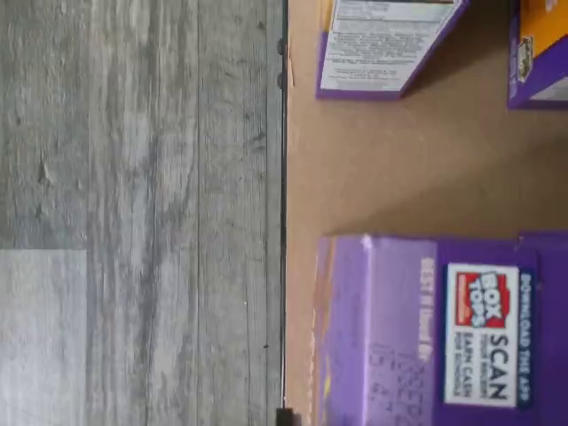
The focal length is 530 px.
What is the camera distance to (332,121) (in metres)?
0.300

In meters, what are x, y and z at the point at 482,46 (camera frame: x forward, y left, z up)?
(0.298, -0.105, 0.097)

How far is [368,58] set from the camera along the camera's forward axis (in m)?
0.229

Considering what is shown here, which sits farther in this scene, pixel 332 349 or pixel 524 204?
pixel 524 204

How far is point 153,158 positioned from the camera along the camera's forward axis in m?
0.371

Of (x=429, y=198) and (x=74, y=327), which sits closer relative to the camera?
(x=429, y=198)

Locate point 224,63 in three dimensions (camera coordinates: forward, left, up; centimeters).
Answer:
(37.2, 4.7, 11.0)

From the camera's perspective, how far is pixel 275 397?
0.367 metres

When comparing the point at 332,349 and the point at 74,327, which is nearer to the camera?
the point at 332,349

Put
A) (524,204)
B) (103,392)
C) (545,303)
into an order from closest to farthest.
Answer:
(545,303), (524,204), (103,392)

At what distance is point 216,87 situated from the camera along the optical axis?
0.372 m

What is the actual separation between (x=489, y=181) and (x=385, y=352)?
0.737 feet

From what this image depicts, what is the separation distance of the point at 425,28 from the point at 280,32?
196 millimetres

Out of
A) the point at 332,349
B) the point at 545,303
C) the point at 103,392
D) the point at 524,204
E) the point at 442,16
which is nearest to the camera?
the point at 545,303

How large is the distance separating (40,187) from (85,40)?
0.349 ft

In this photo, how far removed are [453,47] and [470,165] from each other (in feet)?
0.217

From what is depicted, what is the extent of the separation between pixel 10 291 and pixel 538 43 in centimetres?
35.6

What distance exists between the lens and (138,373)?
0.367m

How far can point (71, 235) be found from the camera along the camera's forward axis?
1.212 ft

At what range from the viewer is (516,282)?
0.097 m

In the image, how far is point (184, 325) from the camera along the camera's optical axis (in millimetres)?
368

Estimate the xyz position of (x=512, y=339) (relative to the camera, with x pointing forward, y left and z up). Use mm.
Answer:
(96, -39, -21)

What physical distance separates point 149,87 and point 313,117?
0.136 m
